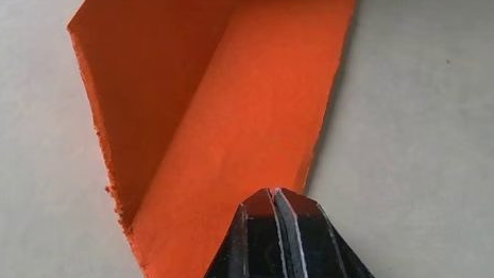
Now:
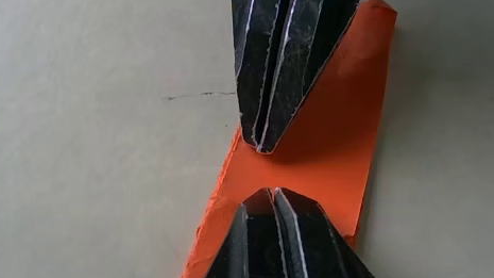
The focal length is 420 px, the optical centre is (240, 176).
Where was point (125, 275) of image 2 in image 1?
[90, 181]
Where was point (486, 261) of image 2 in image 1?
[422, 198]
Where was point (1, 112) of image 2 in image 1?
out of view
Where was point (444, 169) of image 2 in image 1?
[395, 116]
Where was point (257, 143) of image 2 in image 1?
moved
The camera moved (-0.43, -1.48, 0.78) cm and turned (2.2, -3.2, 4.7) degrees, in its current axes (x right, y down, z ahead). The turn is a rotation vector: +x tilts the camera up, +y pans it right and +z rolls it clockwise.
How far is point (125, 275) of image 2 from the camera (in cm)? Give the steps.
In image 1: (90, 181)
Lens distortion: small
Without the rotation = (90, 181) rotated by (-2.2, 3.2, -4.7) degrees = (117, 208)
Parallax in y = 208 − 275 = -67 px
Pixels from centre = 208 − 176 = 32 px
Depth = (focal length × move down − pixels from centre × move ahead) ÷ parallax = (420 × (-1.48) − 32 × 0.78) ÷ (-67) = (-621.6 − 24.96) ÷ (-67) = -646.56 ÷ (-67) = 9.7 cm
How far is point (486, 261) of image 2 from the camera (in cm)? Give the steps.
In image 1: (422, 198)
Lens distortion: small
Without the rotation = (422, 198) rotated by (-2.2, 3.2, -4.7) degrees = (453, 199)
Parallax in y = 199 − 261 = -62 px
Pixels from centre = 199 − 176 = 23 px
Depth = (focal length × move down − pixels from centre × move ahead) ÷ parallax = (420 × (-1.48) − 23 × 0.78) ÷ (-62) = (-621.6 − 17.94) ÷ (-62) = -639.54 ÷ (-62) = 10.3 cm
